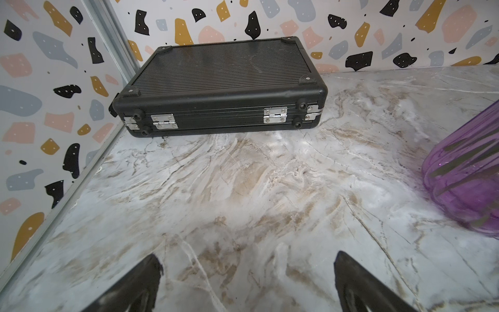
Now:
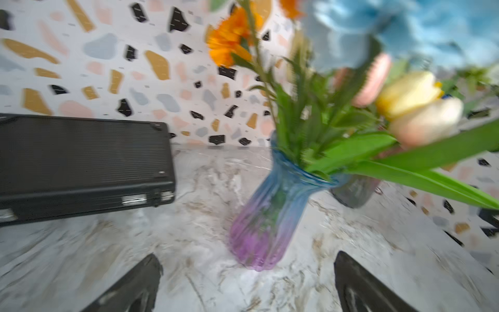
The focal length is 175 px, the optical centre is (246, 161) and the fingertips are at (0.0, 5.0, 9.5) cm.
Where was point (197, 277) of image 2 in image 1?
[371, 221]
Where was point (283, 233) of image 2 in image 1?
out of view
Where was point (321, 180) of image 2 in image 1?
out of view
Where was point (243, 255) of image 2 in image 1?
[462, 210]
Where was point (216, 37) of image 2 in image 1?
out of view
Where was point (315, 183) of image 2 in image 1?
out of view
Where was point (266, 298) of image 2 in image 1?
out of view
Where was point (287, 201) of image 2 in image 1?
out of view
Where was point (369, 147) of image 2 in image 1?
out of view
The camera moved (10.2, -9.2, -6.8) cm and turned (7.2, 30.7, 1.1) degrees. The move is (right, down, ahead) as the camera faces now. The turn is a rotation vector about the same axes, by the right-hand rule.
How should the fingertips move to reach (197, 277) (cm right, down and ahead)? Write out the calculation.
Same point in image 1: (371, 221)
Lens distortion: small
Corrected for the turn = (371, 221) rotated by (-7.2, -30.7, -1.1) degrees = (264, 232)
Parallax in x = 264 - 197 = 67 px
Pixels from centre = 264 - 246 = 18 px
Depth = (focal length × move right - pixels from centre × move ahead) / parallax = (175 × 10.2 - 18 × (-6.8)) / 67 = (1785 - (-122.4)) / 67 = 1907.4 / 67 = 28.5 cm
Right of the camera ≈ -8.0 cm
Down from the camera ≈ 17.6 cm
From the fingertips = (right, down, depth) - fingertips = (-8.0, 17.6, 28.5) - (0.0, 5.0, 9.5) = (-8.0, 12.6, 19.0) cm
Between the fingers? no
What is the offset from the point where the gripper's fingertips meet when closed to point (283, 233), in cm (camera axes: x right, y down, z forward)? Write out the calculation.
Same point in image 1: out of view, so can't triangulate
Depth ≈ 25.3 cm
Right of the camera ≈ 5.4 cm
Down from the camera ≈ 9.7 cm
From the fingertips = (right, down, depth) - fingertips = (5.4, 9.7, 25.3) - (0.0, 5.0, 9.5) = (5.4, 4.7, 15.8) cm
Between the fingers? no
